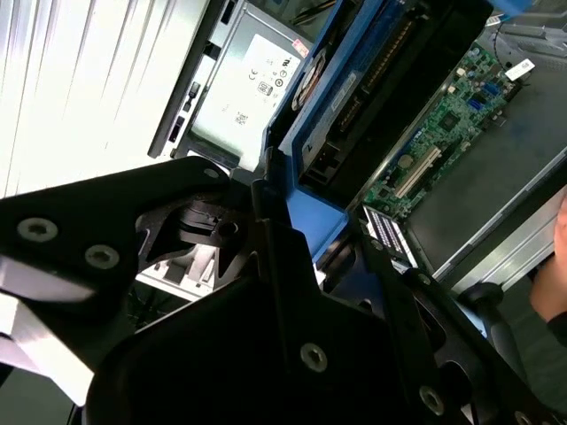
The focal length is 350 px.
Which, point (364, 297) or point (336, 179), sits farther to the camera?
point (336, 179)

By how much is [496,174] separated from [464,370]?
36.9 cm

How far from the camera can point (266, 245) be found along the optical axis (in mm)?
89

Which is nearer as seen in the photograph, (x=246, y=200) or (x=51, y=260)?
(x=51, y=260)

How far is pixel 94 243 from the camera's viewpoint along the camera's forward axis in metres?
0.068

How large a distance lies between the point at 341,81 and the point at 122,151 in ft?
1.480

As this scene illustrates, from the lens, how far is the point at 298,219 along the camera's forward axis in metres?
0.133

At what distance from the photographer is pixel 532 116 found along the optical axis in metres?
0.401

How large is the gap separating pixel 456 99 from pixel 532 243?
311mm

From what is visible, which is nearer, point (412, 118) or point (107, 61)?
point (412, 118)

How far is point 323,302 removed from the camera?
0.080 m

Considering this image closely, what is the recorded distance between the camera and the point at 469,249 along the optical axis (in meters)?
0.377

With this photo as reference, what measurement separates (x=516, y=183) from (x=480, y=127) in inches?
5.44

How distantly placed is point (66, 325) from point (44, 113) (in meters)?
0.527

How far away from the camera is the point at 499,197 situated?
0.369m

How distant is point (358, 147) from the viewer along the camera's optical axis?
125 mm

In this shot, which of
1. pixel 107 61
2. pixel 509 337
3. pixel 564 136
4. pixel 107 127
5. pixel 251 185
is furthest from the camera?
pixel 509 337

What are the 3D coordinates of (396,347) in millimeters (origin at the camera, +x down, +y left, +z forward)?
(31, -26, 79)

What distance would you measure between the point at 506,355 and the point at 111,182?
2.250ft

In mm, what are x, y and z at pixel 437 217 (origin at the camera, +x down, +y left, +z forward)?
(9, -206, 464)

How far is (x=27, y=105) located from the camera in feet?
1.545

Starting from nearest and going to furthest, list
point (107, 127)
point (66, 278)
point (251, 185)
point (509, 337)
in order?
1. point (66, 278)
2. point (251, 185)
3. point (107, 127)
4. point (509, 337)

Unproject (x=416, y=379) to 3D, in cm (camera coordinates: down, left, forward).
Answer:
(3.6, -2.9, 7.3)
